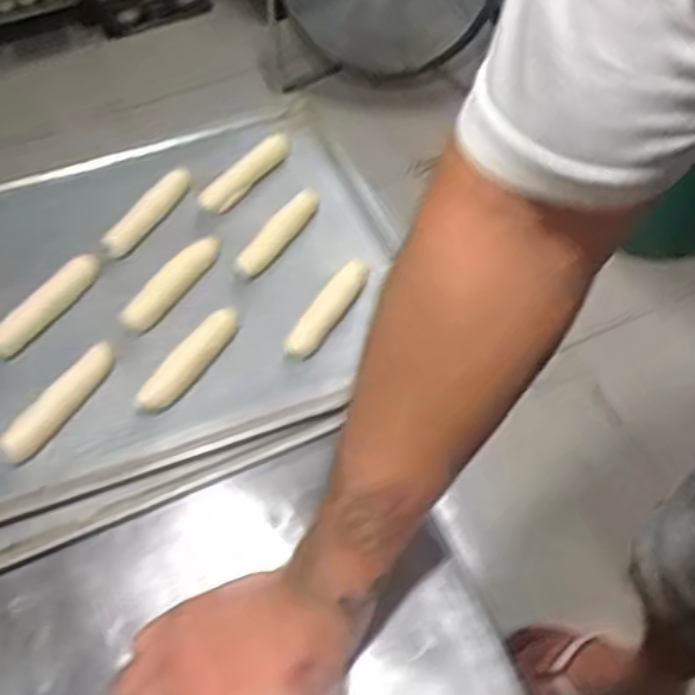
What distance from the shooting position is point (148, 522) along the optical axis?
0.507m

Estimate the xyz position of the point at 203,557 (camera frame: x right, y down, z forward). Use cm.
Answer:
(-9.2, 13.4, 50.2)

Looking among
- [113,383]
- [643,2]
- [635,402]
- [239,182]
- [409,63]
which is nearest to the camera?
[643,2]

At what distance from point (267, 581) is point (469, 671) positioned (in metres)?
0.128

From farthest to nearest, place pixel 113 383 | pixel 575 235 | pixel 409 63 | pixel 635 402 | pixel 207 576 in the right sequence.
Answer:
pixel 409 63
pixel 635 402
pixel 113 383
pixel 207 576
pixel 575 235

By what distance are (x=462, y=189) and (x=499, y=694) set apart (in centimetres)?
29.1

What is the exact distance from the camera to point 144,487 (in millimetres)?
515

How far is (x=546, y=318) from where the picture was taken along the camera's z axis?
0.347 metres

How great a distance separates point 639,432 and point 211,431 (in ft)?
3.562

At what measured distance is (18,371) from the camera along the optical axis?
1.860 feet

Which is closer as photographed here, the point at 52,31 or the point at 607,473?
the point at 607,473

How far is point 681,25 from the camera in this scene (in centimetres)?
24.5

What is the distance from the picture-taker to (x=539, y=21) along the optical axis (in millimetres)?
271

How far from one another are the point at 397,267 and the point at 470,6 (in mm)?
1769

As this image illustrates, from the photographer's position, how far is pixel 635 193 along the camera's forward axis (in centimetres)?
29.1

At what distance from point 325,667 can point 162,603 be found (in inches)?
4.93

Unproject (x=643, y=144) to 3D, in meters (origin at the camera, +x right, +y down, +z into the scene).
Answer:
(0.105, -0.072, 0.276)

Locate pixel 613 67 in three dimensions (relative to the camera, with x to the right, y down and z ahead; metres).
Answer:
(0.088, -0.093, 0.259)

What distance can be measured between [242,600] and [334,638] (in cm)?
5.7

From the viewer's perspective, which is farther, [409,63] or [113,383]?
[409,63]

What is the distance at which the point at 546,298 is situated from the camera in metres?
0.341

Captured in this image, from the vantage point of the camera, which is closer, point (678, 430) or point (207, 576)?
point (207, 576)

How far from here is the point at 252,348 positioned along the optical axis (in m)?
0.574
